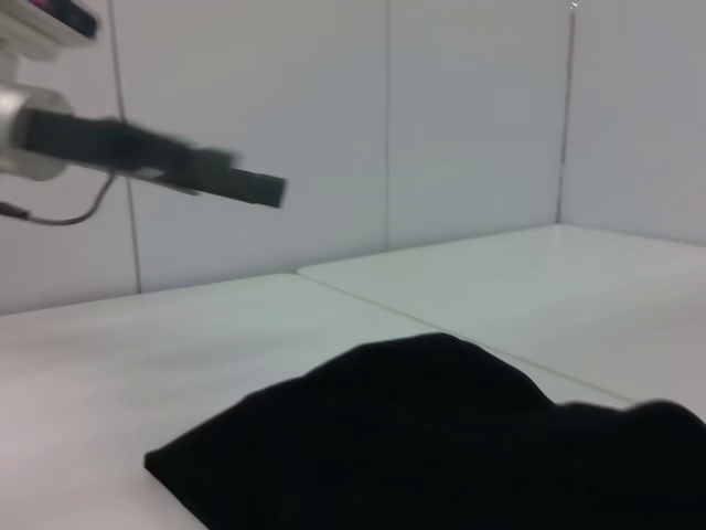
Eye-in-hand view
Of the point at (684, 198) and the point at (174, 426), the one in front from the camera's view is the point at (174, 426).
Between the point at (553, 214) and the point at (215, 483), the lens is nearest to the point at (215, 483).
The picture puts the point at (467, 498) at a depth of 38.5 centimetres.
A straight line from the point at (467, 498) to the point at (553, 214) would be 95.2 centimetres long.
